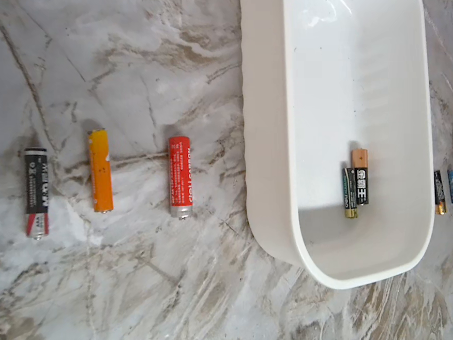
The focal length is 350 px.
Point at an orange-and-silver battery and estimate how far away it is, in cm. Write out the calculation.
Pixel: (98, 137)
Opposite edges: (97, 130), (103, 211)
Size in pixels = √((103 - 97)² + (211 - 130)²) = 81 px
Physical size ≈ 4.3 cm
Distance = focal length × physical size / size in pixels = 350 × 4.3 / 81 = 18.6 cm
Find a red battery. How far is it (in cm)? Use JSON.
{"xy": [181, 183], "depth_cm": 21.9}
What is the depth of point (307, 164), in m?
0.299
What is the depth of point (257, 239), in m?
0.249
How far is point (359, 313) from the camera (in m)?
0.332
